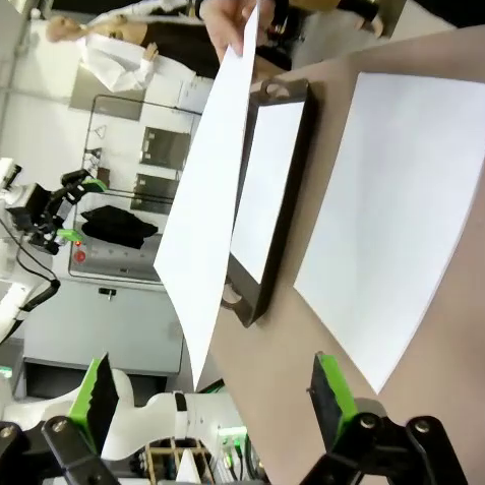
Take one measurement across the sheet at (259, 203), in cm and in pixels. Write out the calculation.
Physical size ~ 29.8 cm
Endpoints: (245, 268), (282, 104)
Apparent size = sqrt((282 - 245)**2 + (268 - 104)**2) = 168 px
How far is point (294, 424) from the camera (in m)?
0.435
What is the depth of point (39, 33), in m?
3.525
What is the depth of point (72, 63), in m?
3.740
